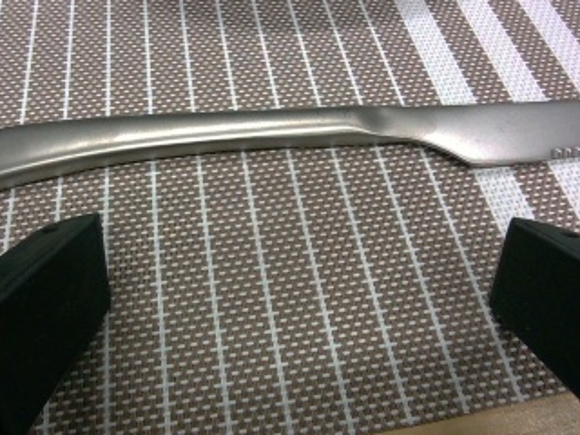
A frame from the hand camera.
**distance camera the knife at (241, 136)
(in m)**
Close to 0.109 m.

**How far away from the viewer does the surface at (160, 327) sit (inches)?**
It's roughly 3.6 in from the lens.

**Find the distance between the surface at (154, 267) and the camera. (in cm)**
The depth is 9.6 cm.

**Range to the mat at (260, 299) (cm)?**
9.5 cm.

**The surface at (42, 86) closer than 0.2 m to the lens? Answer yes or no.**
yes

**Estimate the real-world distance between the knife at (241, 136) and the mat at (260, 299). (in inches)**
roughly 1.8 in

